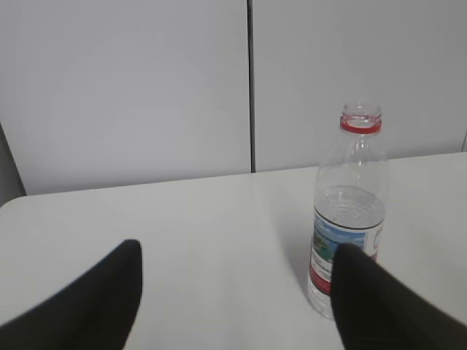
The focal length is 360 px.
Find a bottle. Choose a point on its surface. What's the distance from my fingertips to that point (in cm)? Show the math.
Where the fingertips would meet: at (241, 268), depth ≈ 12.0 cm
Bottle: at (349, 219), depth ≈ 30.1 cm
Ahead = object depth − fingertip depth = 30.1 − 12.0 = 18.1 cm
Right of the fingertips ≈ 9.4 cm
Down from the fingertips ≈ 1.3 cm
Distance = √(ahead² + right² + down²) = √(18.1² + 9.4² + 1.3²) = 20.4 cm
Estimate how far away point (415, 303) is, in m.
0.083
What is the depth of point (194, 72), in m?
0.535
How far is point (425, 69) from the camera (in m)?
0.578
